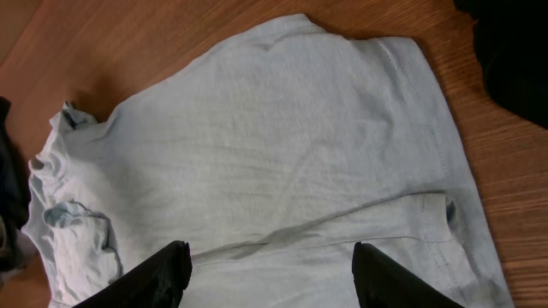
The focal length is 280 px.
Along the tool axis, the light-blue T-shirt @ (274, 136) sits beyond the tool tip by 173 millimetres.
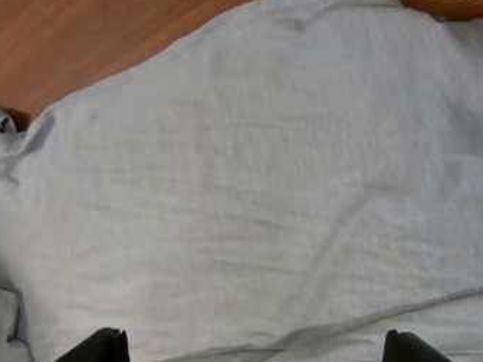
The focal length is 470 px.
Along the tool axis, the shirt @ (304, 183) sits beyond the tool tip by 170 millimetres.
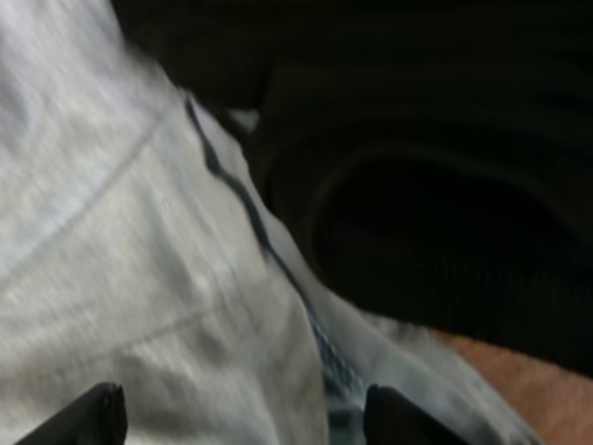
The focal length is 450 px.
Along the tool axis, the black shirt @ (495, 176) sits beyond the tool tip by 24 millimetres.
